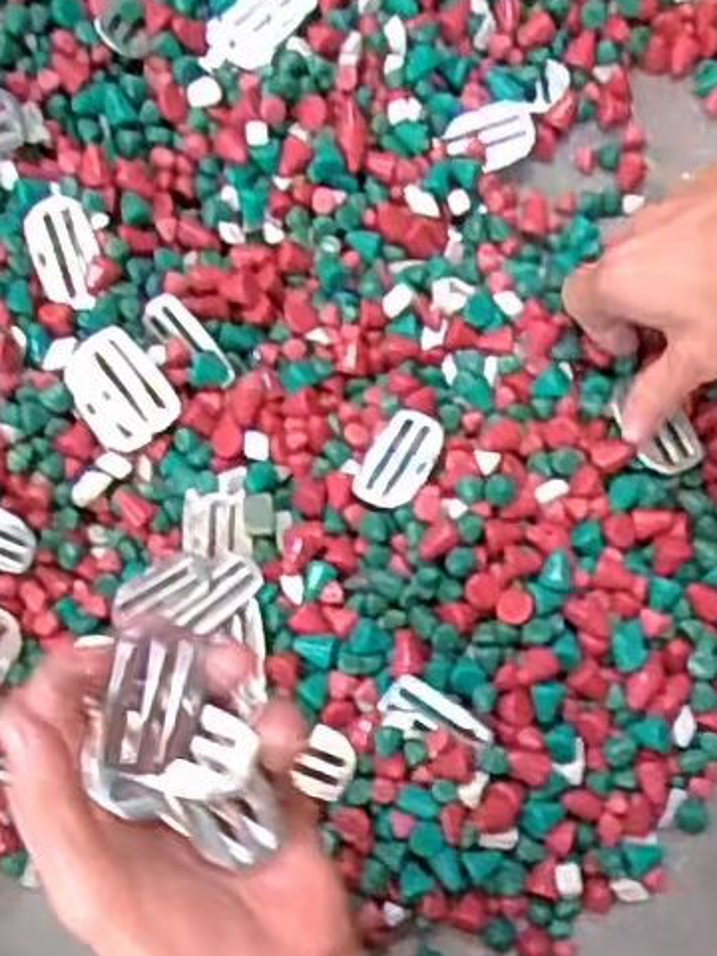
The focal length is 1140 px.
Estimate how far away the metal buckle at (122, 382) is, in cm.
48.7
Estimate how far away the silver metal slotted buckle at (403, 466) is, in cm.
48.7
